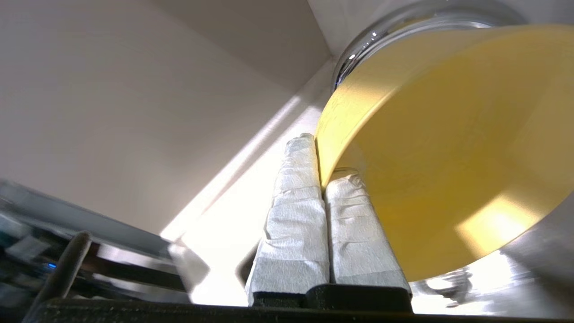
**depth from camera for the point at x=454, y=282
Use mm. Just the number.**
589

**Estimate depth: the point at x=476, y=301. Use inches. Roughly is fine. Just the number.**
22

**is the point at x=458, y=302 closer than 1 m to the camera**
yes

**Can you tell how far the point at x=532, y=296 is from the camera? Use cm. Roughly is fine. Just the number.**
53

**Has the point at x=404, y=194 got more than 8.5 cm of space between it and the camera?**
yes

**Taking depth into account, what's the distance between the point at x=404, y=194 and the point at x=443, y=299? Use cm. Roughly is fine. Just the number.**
52

